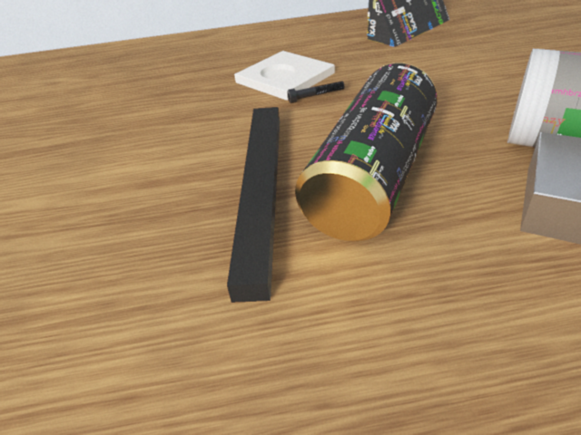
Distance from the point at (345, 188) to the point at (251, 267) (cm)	6.2
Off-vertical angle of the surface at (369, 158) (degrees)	65
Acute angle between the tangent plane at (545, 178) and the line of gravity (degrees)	90
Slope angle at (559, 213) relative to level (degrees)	90
